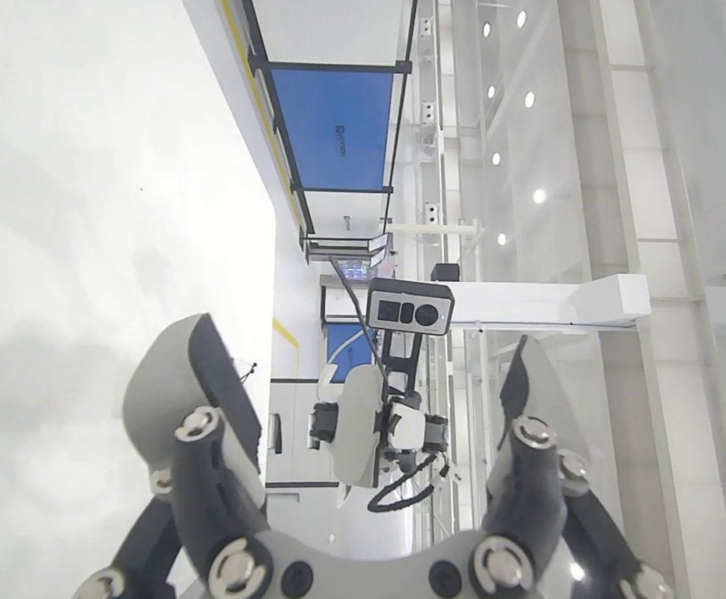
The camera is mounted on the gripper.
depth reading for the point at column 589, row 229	3.44 meters
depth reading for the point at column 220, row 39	1.78 meters
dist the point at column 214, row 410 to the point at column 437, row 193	5.30 meters
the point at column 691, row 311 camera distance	2.72 meters
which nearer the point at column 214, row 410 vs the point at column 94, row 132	the point at column 214, row 410
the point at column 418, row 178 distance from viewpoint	4.94 meters
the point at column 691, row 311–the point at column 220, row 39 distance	3.67 meters
